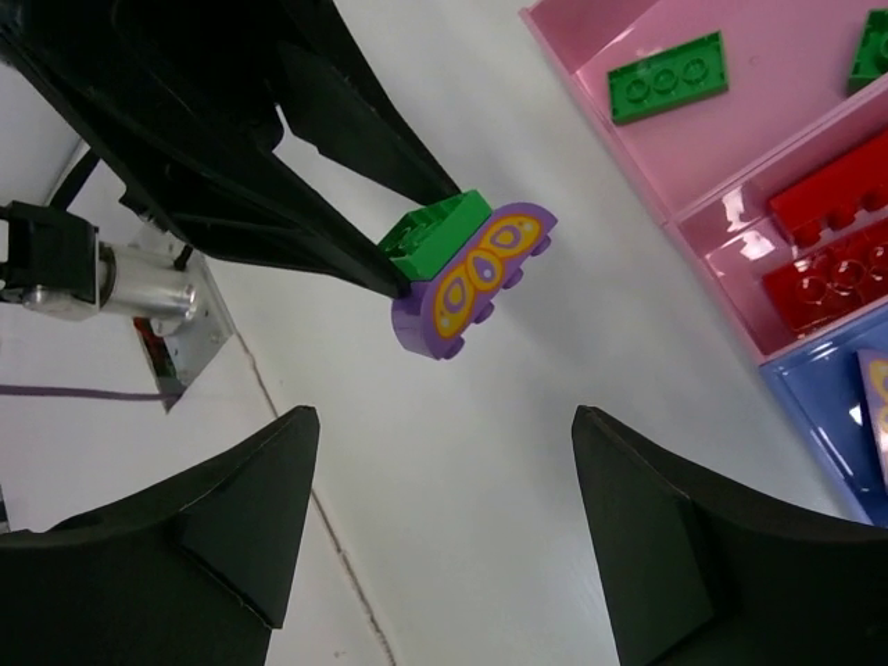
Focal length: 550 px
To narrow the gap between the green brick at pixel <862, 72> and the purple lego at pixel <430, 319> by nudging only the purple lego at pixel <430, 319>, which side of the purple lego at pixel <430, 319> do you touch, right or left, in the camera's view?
left
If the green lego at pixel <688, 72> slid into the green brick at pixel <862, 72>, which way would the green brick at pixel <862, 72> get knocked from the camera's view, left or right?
right
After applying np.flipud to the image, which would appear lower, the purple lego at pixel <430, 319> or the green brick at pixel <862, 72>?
the green brick
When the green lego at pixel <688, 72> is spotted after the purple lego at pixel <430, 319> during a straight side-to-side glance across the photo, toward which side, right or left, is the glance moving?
right
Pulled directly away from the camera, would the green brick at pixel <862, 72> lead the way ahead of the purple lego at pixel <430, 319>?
yes
